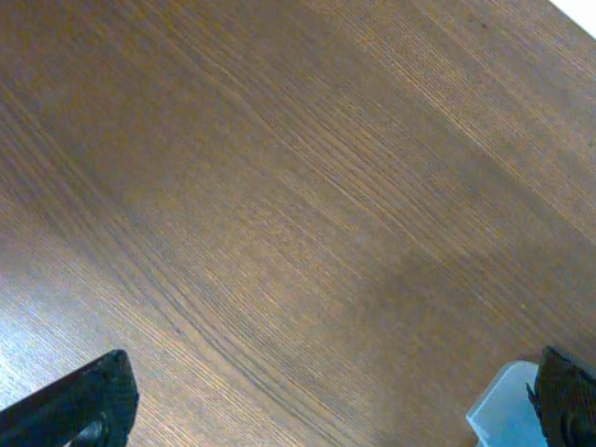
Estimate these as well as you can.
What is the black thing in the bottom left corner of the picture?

a gripper finger

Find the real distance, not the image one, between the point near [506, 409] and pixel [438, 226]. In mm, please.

They're about 159 mm apart.

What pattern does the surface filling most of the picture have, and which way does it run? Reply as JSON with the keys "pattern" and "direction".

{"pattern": "wood grain", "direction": "diagonal, from upper left to lower right"}

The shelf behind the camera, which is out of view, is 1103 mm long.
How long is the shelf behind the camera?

1103 mm

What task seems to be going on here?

unclear; perhaps reaching for the pale blue object

